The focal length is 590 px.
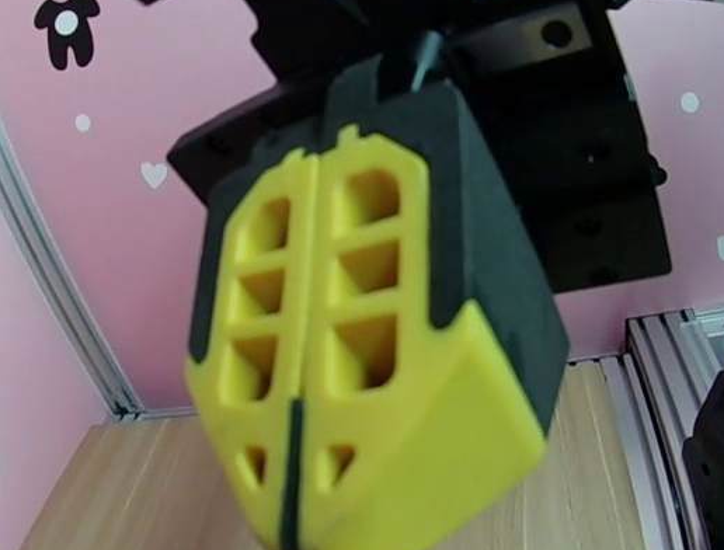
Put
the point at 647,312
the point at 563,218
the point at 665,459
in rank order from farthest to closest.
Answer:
the point at 647,312 > the point at 665,459 > the point at 563,218

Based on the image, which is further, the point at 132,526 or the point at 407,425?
the point at 132,526

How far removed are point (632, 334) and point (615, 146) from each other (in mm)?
625

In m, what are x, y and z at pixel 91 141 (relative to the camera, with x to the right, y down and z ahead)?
(-0.332, -0.174, 0.666)

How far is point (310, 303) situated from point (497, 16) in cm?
6.8

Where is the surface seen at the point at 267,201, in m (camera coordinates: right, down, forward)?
(-0.016, -0.013, 0.101)

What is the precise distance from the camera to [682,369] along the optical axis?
1.888 feet

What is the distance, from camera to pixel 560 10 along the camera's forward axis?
9.8 centimetres

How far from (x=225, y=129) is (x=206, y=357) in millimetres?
57

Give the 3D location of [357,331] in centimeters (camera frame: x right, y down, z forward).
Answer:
(-0.1, 0.8, 8.2)

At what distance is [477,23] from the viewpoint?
10.8 centimetres

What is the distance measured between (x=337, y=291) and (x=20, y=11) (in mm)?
737

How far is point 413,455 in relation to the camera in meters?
0.071

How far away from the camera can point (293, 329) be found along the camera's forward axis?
3.41 inches

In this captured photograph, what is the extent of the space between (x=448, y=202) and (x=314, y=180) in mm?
27

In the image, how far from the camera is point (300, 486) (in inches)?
2.99

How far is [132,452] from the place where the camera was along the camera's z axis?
702 mm

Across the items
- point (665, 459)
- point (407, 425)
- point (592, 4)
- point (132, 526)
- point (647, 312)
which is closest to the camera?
point (407, 425)

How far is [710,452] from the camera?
355mm

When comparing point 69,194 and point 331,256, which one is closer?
point 331,256

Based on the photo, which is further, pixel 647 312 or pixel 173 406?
pixel 173 406

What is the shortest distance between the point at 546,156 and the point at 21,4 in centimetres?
72.9

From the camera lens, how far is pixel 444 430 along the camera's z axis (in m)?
0.073
